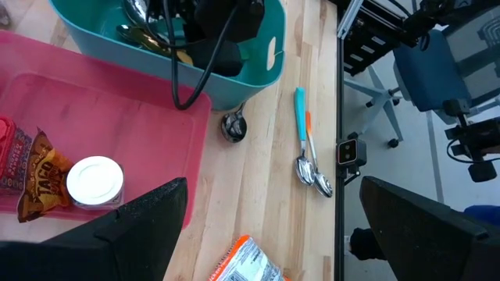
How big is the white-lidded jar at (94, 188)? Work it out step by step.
Actual size ~ 4.6 cm
Endpoints: (94, 156), (94, 208)
Apparent size = 208 - 156 = 52 px
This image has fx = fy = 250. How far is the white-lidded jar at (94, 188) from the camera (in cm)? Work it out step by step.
Depth = focal length * actual size / apparent size = 250 * 4.6 / 52 = 22.1 cm
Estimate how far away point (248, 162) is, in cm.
41.5
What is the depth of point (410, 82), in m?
1.370
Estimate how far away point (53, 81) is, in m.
0.332
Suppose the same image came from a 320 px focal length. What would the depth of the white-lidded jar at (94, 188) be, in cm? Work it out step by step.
Depth = focal length * actual size / apparent size = 320 * 4.6 / 52 = 28.3 cm
